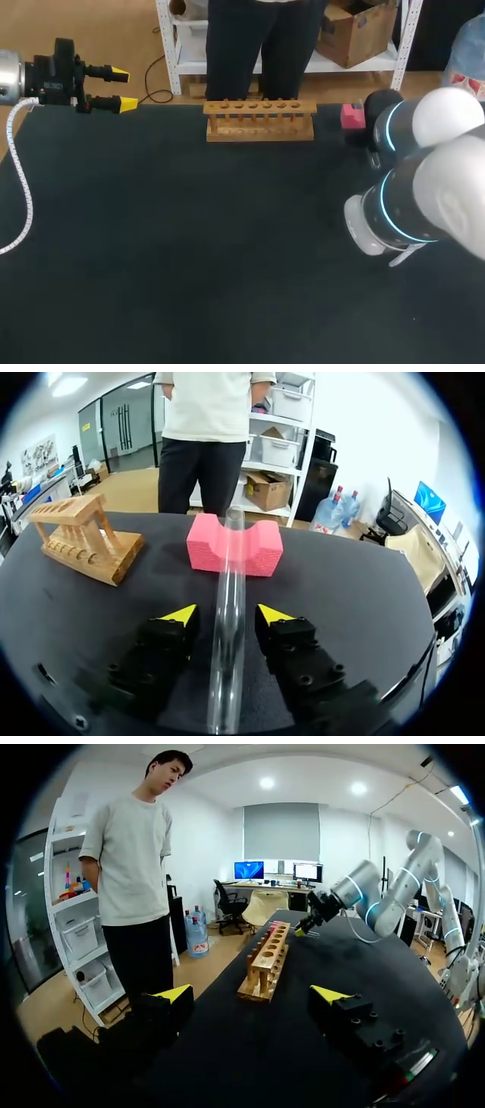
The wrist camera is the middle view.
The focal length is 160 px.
Comparing the spot at pixel x=305, y=473 with the pink foam block at pixel x=261, y=554, the object at greater depth is the spot at pixel x=305, y=473.
A string stretched from the spot at pixel x=207, y=491 to the pink foam block at pixel x=261, y=554 would measure 0.626 m.
Looking through the camera, the spot at pixel x=148, y=473 is about 2.516 m away.
Measured from the camera, the farther of the spot at pixel x=132, y=429 and the spot at pixel x=279, y=492 is the spot at pixel x=132, y=429.
The estimated depth of the spot at pixel x=334, y=629 from the camera is 0.112 m.
The distance of the spot at pixel x=279, y=492 from the spot at pixel x=132, y=429 is about 3.355 m.
